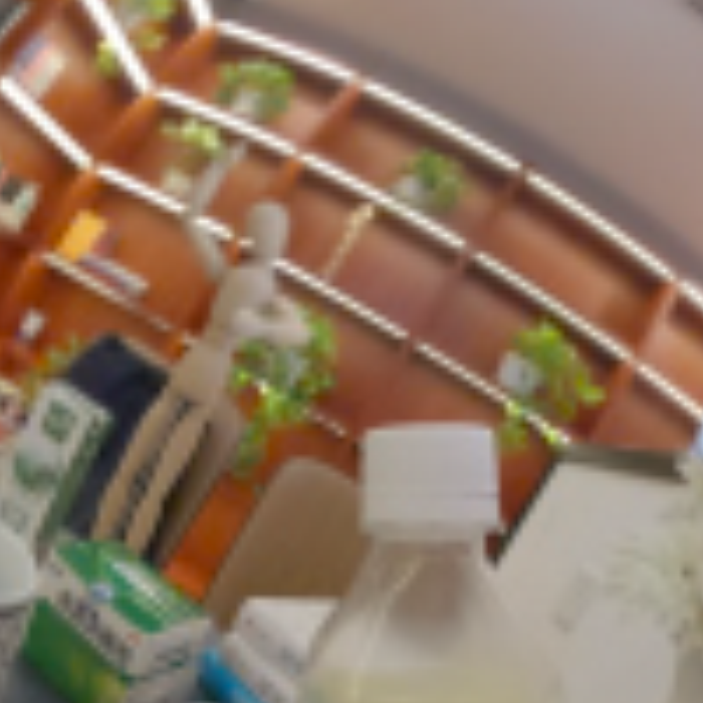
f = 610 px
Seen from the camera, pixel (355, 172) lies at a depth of 262 cm.
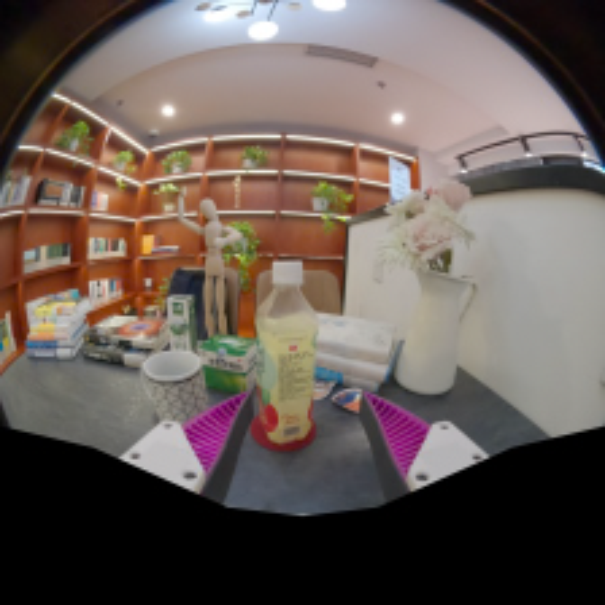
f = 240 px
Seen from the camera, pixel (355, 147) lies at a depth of 224 cm.
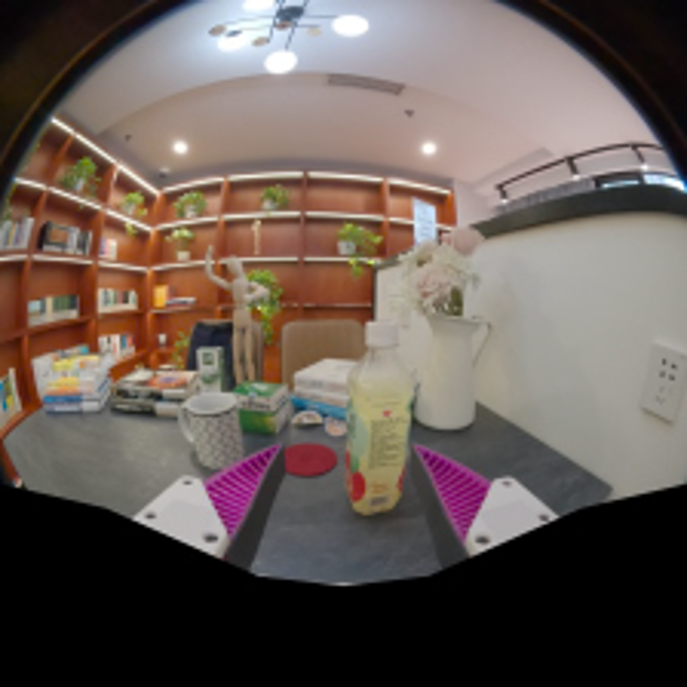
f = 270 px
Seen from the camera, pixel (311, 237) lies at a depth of 254 cm.
